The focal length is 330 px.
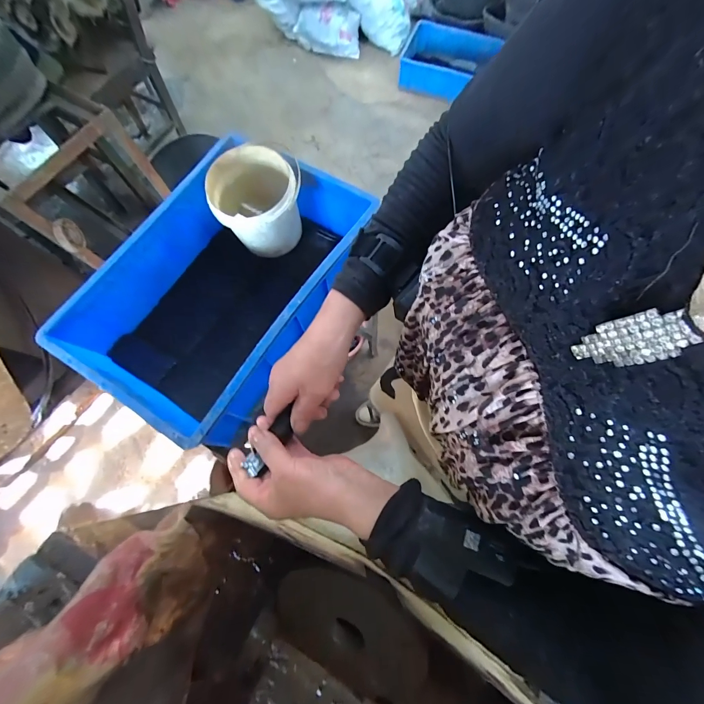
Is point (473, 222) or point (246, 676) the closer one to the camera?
point (473, 222)

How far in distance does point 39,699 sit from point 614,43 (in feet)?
1.839

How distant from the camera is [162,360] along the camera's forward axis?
2.035 ft

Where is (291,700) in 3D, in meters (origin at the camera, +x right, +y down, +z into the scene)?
(-0.072, 0.417, 0.390)

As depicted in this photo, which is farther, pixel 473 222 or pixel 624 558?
pixel 473 222

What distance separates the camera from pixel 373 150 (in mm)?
1661

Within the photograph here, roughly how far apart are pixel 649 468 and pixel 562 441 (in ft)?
0.112

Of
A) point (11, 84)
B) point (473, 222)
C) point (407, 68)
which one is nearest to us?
point (473, 222)

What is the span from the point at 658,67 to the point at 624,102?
1.3 cm

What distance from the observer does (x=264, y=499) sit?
0.298 m

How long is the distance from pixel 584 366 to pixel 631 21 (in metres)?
0.149

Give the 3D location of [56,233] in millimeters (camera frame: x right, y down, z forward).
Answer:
(-798, -321, 881)

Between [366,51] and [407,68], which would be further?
[366,51]

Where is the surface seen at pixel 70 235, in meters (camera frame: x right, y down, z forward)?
(-0.783, -0.326, 0.907)

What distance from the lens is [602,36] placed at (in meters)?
0.153

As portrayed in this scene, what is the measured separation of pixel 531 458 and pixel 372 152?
183.1 cm

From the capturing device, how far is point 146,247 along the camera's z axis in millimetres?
599

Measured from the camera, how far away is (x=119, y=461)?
1.203 metres

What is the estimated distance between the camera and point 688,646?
164 millimetres

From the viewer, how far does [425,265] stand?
0.801 ft

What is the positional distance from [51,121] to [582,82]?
1696mm

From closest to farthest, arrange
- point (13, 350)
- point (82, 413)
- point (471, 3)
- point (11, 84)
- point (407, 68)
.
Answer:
point (11, 84), point (13, 350), point (82, 413), point (407, 68), point (471, 3)

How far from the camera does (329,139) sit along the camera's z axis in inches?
64.10
